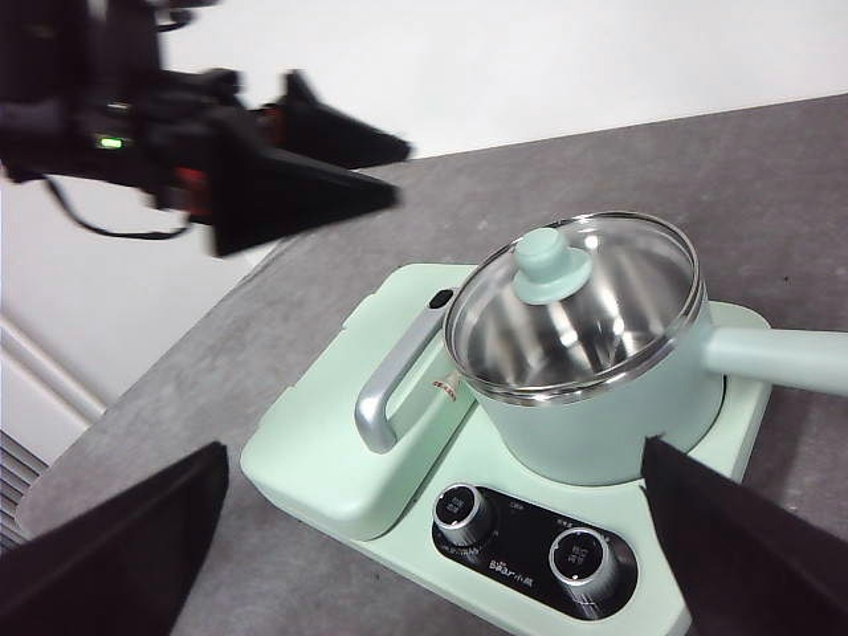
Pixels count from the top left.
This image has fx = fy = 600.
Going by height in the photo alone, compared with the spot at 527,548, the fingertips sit higher.
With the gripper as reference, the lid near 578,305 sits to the right.
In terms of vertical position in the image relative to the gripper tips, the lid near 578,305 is further up.
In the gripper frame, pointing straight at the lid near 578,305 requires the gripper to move down.
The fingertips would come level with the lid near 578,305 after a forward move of 21.2 centimetres.
